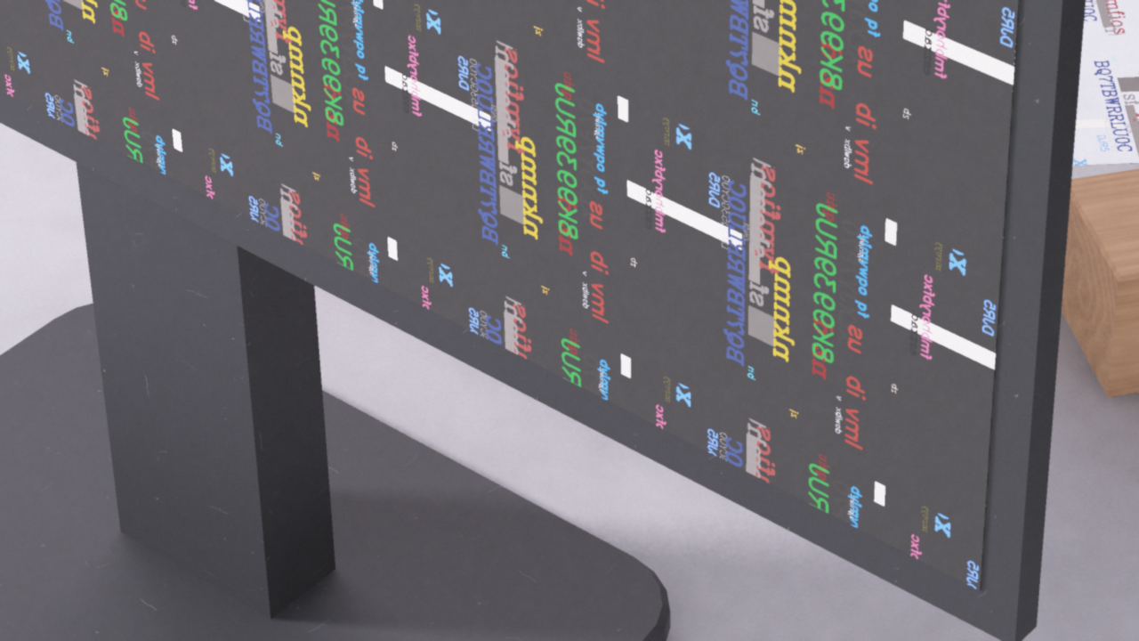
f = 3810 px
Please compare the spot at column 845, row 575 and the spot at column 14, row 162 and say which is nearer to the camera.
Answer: The spot at column 845, row 575
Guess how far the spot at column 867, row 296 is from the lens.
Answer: 0.758 m
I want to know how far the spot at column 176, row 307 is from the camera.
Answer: 0.944 m
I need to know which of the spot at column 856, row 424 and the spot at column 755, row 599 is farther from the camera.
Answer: The spot at column 755, row 599
